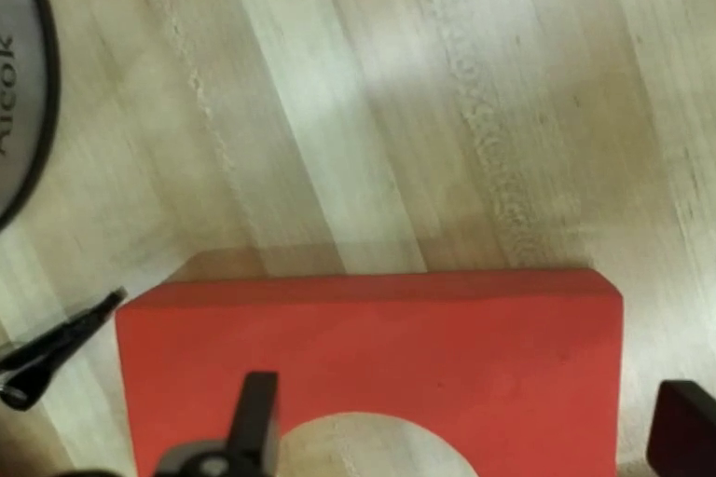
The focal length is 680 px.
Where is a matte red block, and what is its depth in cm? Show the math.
Pixel: (416, 355)
Opposite edges: (126, 400), (617, 400)
Size in the image = 617 − 126 = 491 px
True size ≈ 15.1 cm
Distance = focal length × true size / size in the image = 680 × 15.1 / 491 = 20.9 cm
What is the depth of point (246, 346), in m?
0.209
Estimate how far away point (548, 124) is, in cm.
21.2
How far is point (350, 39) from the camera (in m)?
0.214
